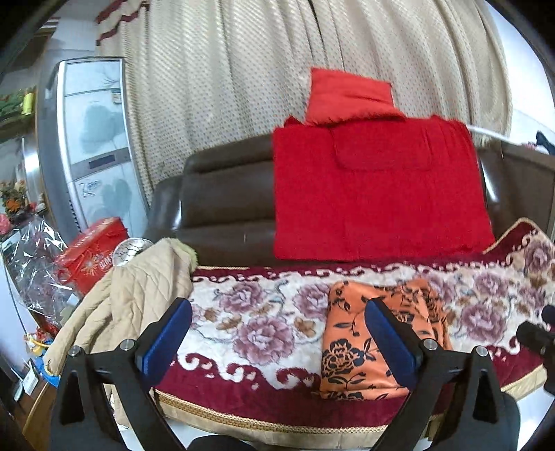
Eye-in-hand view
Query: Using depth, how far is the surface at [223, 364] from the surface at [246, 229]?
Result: Approx. 45 cm.
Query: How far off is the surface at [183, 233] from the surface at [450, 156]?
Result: Approx. 109 cm.
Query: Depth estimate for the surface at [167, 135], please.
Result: Approx. 100 cm.
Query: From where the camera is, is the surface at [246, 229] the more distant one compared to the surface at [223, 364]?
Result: Yes.
